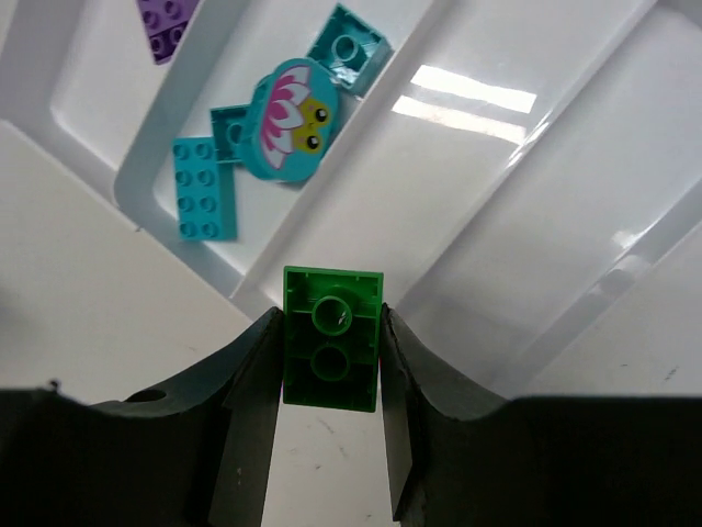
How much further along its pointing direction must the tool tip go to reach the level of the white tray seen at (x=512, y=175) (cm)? 11.1 cm
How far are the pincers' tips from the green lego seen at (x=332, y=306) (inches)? 0.4 in
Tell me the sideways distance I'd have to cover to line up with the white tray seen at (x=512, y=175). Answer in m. 0.095 m to the right
